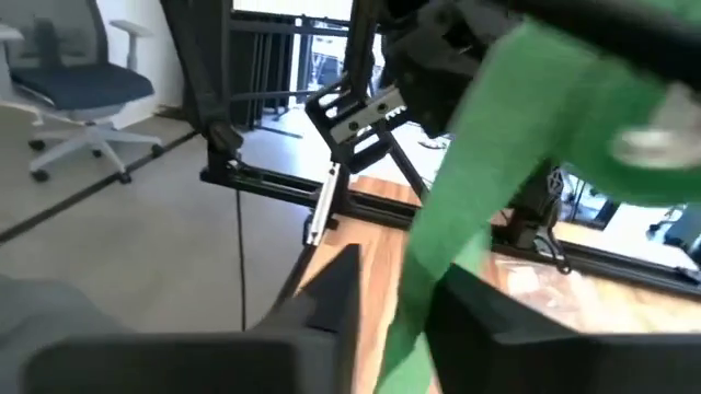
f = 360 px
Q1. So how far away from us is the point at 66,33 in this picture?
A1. About 1.92 metres

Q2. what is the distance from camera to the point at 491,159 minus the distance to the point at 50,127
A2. About -2.12 metres

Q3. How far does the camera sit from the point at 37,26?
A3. About 1.82 metres

